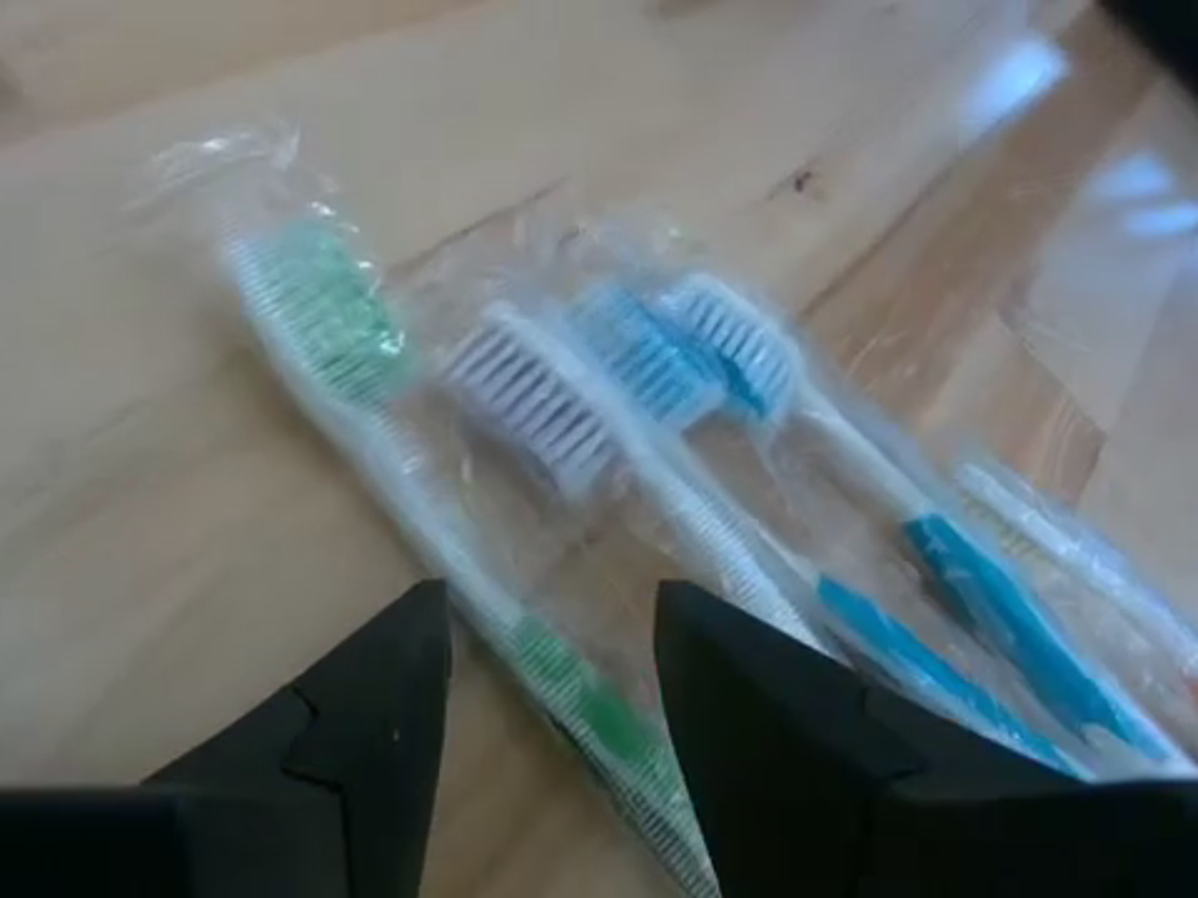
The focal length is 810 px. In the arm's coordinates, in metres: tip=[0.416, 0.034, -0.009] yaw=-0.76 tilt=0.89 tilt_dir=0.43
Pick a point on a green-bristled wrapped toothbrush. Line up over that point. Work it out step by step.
Green-bristled wrapped toothbrush: pixel (400, 490)
Spot straight below the gripper: (557, 598)
Offset right in the picture ≈ -0.022 m
Offset up in the picture ≈ 0.012 m
Picture right, in the arm's axes = (cos(yaw), sin(yaw)) = (cos(-0.76), sin(-0.76)) = (0.725, -0.689)
Picture up, in the arm's axes = (-sin(yaw), cos(yaw)) = (0.689, 0.725)
Move = offset right × picture right + offset up × picture up = -0.022 × (0.725, -0.689) + 0.012 × (0.689, 0.725) = (-0.008, 0.024) m
New position = tip + move = (0.416, 0.034) + (-0.008, 0.024) = (0.408, 0.058) m
Distance to move = √((-0.008)² + 0.024²) = 0.025 m
Lined up before moving (within 0.02 m)? 0.025 ≥ 0.02, so no
